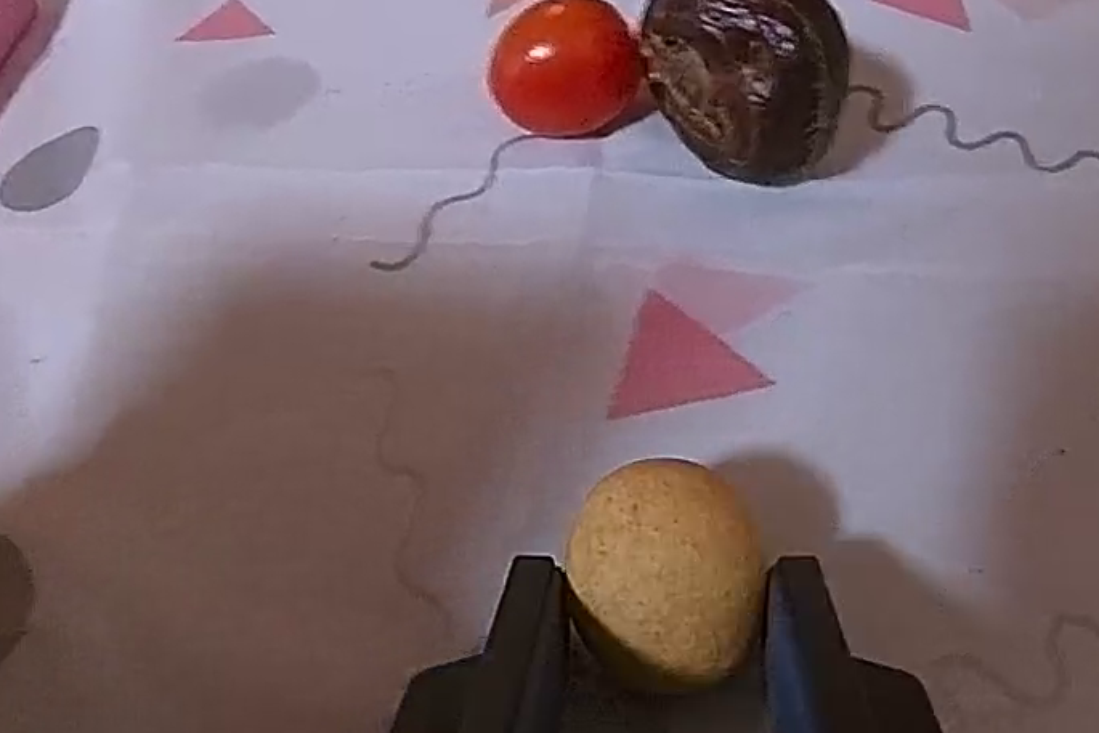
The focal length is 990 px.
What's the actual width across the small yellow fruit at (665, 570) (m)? 0.024 metres
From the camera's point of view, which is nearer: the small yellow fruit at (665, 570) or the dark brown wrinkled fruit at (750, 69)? the small yellow fruit
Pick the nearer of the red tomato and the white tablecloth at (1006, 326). the white tablecloth
